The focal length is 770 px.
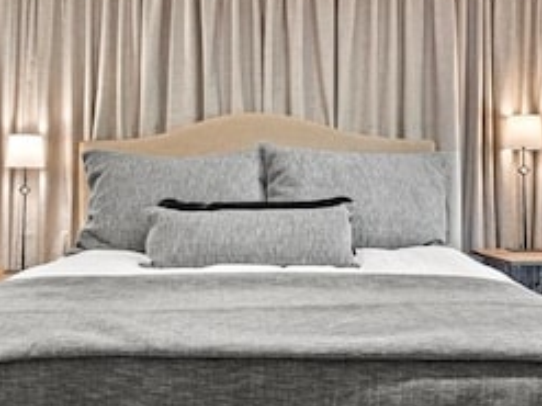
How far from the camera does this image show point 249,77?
4.24 meters

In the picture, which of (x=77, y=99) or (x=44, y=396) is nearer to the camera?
(x=44, y=396)

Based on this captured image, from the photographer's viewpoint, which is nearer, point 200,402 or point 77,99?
point 200,402

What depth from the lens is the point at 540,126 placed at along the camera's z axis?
4.09 metres

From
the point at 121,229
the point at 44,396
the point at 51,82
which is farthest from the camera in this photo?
the point at 51,82

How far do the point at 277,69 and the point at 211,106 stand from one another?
1.38 feet

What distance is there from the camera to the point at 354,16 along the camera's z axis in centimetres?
422

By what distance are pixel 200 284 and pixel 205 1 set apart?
2132 mm

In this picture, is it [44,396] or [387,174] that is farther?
[387,174]

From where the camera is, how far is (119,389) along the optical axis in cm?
190

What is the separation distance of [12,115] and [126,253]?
1.23 meters

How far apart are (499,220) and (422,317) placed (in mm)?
2390

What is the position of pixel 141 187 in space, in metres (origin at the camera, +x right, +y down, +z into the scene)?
(-0.62, -0.08, 3.65)

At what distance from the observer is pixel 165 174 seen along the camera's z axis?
12.1ft

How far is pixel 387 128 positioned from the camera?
426 centimetres

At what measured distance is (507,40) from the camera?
427 centimetres

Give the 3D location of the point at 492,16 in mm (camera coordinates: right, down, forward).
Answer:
(1224, -1036, 4271)

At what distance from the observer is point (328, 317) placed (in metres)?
2.14

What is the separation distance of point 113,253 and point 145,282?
3.11 feet

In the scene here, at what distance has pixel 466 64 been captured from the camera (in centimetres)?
430

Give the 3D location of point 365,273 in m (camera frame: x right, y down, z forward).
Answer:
(0.33, 0.24, 2.73)

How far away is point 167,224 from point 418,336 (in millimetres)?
1578

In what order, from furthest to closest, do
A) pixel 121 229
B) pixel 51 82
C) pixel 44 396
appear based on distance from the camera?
pixel 51 82
pixel 121 229
pixel 44 396
